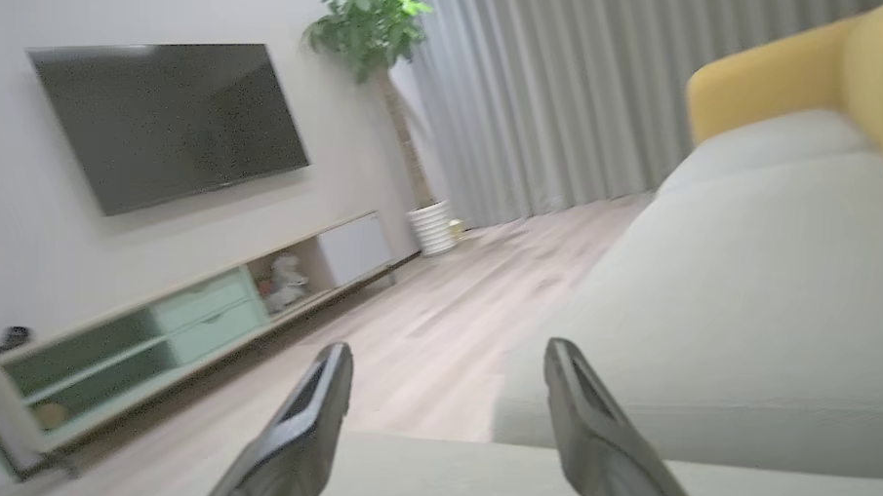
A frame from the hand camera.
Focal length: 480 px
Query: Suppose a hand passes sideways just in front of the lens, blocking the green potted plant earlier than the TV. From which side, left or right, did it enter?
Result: Right
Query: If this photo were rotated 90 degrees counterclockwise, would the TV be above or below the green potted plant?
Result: Below
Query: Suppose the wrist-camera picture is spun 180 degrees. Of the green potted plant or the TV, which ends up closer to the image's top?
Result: The TV
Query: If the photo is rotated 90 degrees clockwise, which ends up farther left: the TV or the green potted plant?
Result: The TV
